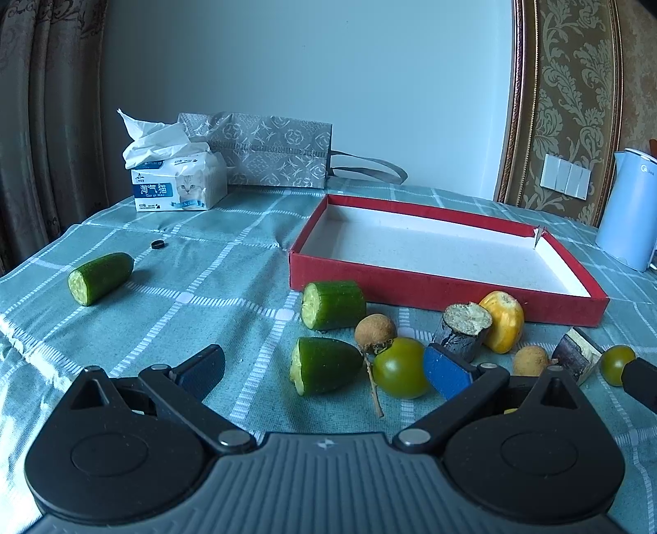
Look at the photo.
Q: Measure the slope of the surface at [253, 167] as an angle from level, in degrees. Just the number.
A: 58
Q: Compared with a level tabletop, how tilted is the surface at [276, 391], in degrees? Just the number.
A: 0
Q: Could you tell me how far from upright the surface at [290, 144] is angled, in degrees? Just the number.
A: 6
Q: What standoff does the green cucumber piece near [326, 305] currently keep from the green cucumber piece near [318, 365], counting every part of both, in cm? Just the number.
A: 3.5
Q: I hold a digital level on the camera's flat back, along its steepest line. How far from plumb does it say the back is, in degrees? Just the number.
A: 29
